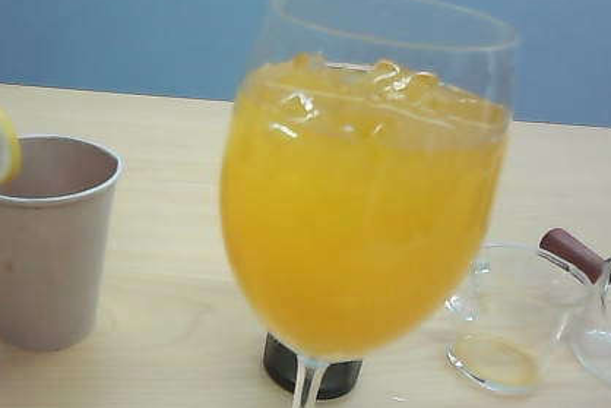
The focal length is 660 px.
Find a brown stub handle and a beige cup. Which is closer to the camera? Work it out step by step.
Brown stub handle: at (557, 240), depth ≈ 41.4 cm
Beige cup: at (41, 223), depth ≈ 29.6 cm
Depths: 29.6 < 41.4
Answer: beige cup
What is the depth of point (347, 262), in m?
0.165
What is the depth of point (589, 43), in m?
1.328
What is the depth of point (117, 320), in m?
0.370
